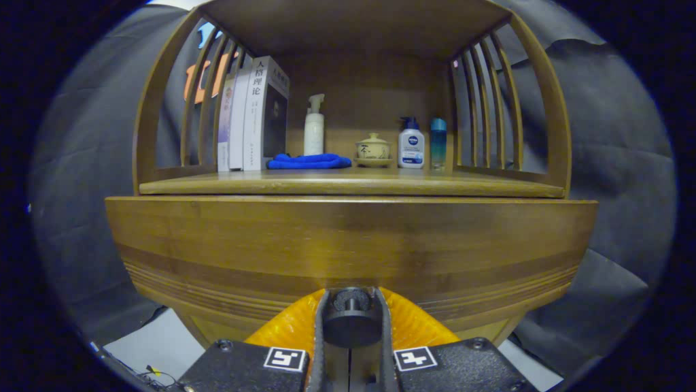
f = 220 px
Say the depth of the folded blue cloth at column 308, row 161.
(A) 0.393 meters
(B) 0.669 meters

(A) 0.393 meters

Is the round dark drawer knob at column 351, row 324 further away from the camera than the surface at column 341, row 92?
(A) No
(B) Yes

(A) No

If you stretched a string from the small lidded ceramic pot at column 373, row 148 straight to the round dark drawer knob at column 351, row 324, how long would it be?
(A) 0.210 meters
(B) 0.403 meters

(B) 0.403 meters

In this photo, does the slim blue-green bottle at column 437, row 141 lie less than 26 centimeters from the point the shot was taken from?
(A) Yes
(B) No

(B) No

